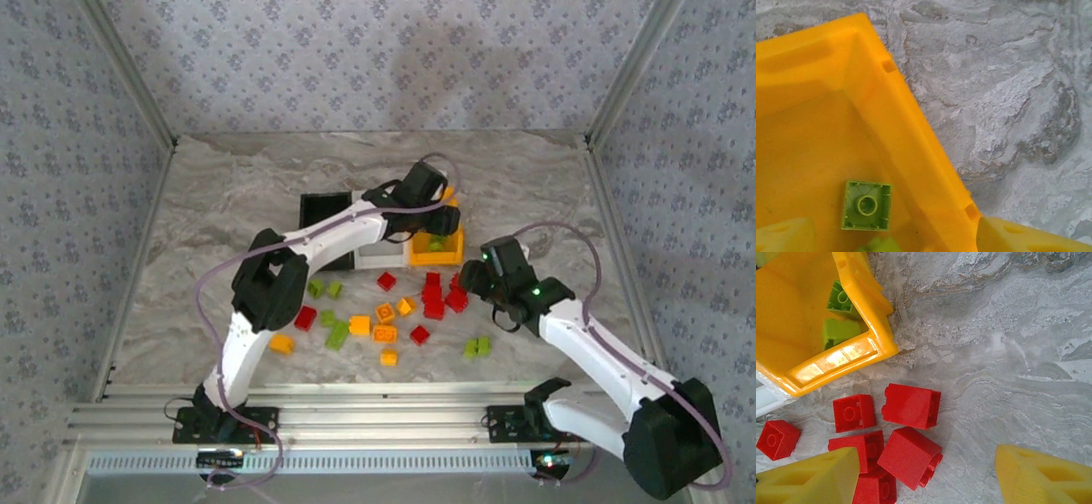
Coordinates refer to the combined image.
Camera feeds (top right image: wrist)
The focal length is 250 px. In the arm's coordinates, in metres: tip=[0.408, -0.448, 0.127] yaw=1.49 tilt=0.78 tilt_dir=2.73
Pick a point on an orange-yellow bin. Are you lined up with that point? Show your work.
Orange-yellow bin: pixel (921, 157)
Spot straight below the gripper: (860, 221)
Offset right in the image ≈ 0.025 m
Offset up in the image ≈ 0.035 m
Image right, in the arm's axes = (cos(yaw), sin(yaw)) = (cos(1.49), sin(1.49)) = (0.081, 0.997)
Image up, in the arm's axes = (-sin(yaw), cos(yaw)) = (-0.997, 0.081)
Move = offset right · image right + offset up · image up = 0.025 · (0.081, 0.997) + 0.035 · (-0.997, 0.081) = (-0.033, 0.028) m
New position = tip + move = (0.408, -0.448) + (-0.033, 0.028) = (0.375, -0.420) m
Distance to move = √((-0.033)² + 0.028²) = 0.043 m
Lined up (within 0.02 m)? 0.043 ≥ 0.02, so no
